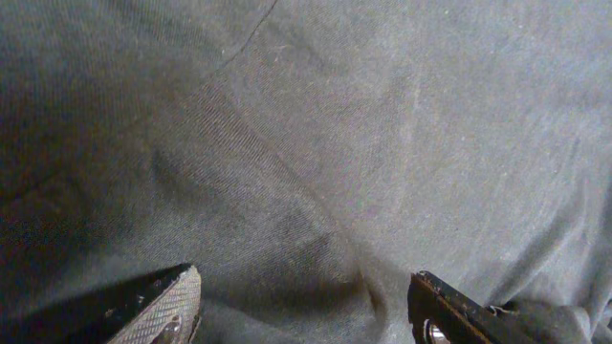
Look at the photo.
Prompt: How big a vertical shift, in the tool frame, aims the gripper at the black cloth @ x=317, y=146? Use centimetres.
Response: up 2.6 centimeters

Prompt: How far must the jaws travel forward to reach the level of the black cloth? Use centimetres.
Response: 4.7 centimeters

Prompt: Relative to my fingertips, how far to the side is the black cloth? Use centimetres.
Response: right 0.5 centimeters

